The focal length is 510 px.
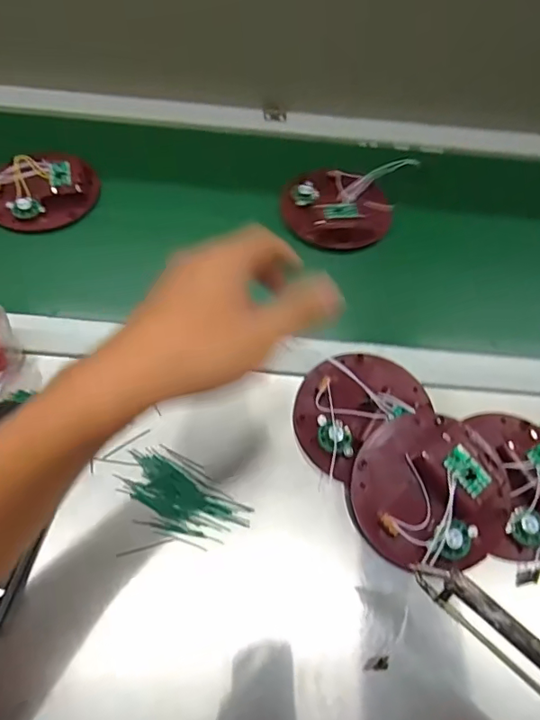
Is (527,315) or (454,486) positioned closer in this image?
(454,486)

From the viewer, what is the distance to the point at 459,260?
1.028 m

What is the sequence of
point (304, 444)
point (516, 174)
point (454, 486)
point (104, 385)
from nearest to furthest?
point (104, 385)
point (454, 486)
point (304, 444)
point (516, 174)

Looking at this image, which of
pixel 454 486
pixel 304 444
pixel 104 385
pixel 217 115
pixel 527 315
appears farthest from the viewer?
pixel 527 315

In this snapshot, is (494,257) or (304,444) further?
(494,257)

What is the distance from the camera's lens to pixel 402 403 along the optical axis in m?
0.436

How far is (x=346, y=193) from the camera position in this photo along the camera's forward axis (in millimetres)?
575

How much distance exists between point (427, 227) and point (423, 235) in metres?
0.020

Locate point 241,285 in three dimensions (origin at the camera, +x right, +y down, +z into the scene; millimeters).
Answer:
(-16, -42, 290)

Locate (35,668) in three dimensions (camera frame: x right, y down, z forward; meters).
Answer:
(-0.237, 0.312, 0.514)

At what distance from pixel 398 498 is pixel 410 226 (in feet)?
2.623

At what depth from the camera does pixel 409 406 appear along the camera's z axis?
0.435 meters

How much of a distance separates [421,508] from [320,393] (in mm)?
124

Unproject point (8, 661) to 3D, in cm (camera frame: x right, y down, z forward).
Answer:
(-25.7, 29.6, 50.0)

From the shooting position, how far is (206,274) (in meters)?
0.283

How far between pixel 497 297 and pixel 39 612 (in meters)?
0.923

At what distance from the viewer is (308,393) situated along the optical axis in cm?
45.0

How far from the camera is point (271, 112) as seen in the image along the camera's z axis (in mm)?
658

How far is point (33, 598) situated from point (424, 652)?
0.415m

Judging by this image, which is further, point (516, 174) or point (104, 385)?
point (516, 174)

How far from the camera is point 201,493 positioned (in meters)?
0.414

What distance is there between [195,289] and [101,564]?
43.1 cm

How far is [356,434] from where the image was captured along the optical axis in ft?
1.427
